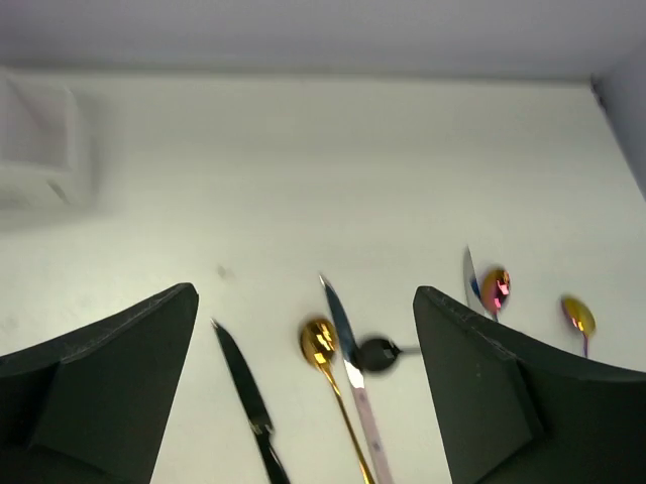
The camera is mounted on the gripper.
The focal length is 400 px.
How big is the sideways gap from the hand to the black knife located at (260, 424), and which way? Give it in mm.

For the fingers to line up with the black knife located at (260, 424), the hand should shift 48 millimetres to the left.

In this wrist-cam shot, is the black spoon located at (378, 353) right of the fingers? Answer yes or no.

yes

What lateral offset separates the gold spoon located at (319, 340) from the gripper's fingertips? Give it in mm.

Lining my fingers up with the gold spoon located at (319, 340) takes a sideways move of 5 millimetres to the right.

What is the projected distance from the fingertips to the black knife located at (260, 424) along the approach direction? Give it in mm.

Along where the gripper points, the separation between its tips and the black knife located at (260, 424) is 23 millimetres.

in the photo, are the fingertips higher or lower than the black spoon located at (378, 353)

The fingertips are higher in the photo.

